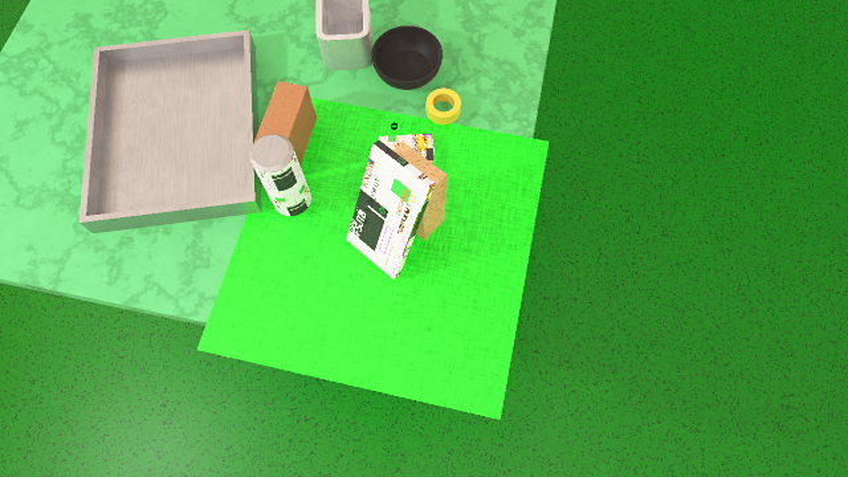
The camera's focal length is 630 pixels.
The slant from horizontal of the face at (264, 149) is 0 degrees.
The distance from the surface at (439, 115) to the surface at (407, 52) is 135 millimeters.
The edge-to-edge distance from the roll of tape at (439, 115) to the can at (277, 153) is 207 millimeters.
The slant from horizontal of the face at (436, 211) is 90 degrees.
